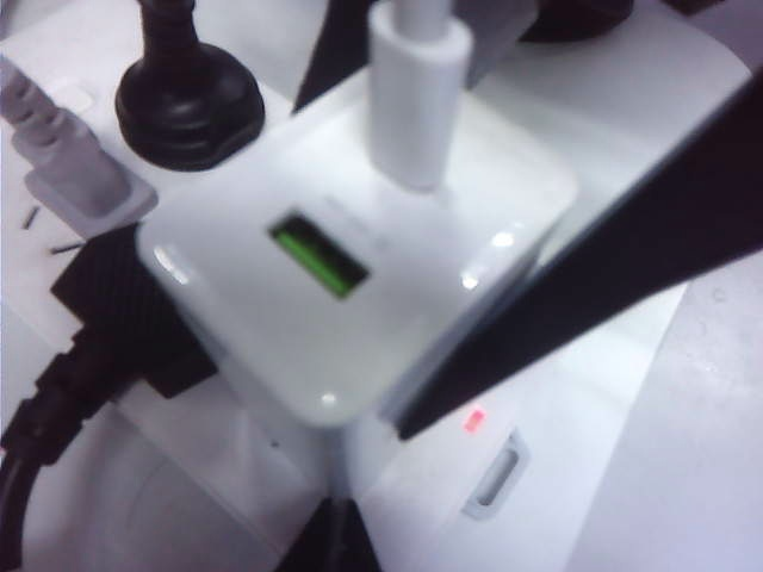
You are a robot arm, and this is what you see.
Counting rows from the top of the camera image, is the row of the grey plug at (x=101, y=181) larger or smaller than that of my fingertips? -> Smaller
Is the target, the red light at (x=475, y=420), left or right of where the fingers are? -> Right
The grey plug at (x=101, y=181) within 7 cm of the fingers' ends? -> No
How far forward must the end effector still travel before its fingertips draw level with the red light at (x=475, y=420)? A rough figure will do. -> 5 cm
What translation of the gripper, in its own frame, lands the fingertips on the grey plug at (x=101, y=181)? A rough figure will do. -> Left 7 cm / up 3 cm / forward 7 cm
